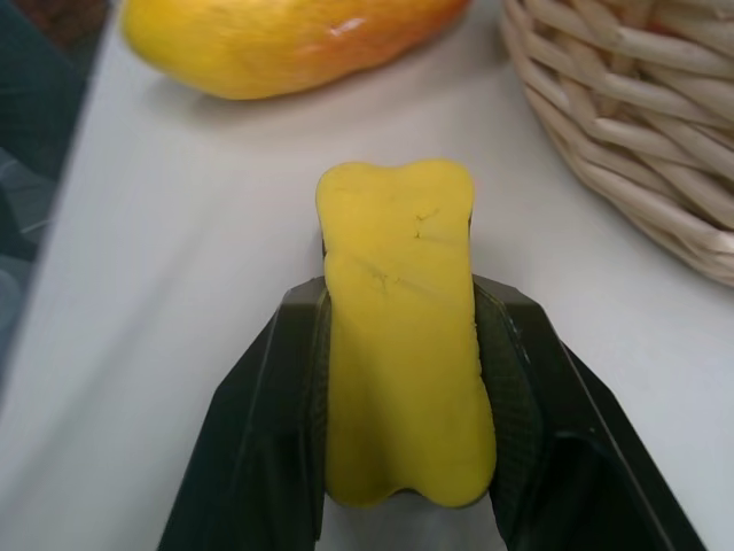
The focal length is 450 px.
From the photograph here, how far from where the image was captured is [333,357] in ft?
0.26

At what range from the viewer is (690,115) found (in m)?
0.08

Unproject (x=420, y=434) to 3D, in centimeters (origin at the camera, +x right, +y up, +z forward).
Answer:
(1.0, -2.6, 7.3)

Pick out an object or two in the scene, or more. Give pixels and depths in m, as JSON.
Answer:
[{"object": "small yellow block", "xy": [404, 333], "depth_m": 0.078}]

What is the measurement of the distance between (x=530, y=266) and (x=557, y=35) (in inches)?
2.18

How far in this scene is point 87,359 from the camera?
0.12 m

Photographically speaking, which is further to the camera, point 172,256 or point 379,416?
point 172,256

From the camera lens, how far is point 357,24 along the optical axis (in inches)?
5.20

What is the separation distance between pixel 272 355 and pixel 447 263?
0.04 meters

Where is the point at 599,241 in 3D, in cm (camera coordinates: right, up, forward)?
(6.3, 0.9, 11.9)

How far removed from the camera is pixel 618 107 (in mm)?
97

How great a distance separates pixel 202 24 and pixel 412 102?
0.229ft

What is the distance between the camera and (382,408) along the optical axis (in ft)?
0.25

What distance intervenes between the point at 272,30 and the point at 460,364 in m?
0.11

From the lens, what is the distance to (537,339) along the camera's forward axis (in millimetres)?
67

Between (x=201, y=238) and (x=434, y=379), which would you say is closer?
(x=434, y=379)

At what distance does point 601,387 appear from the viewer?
0.204ft

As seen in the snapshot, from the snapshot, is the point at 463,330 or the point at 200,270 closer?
the point at 463,330
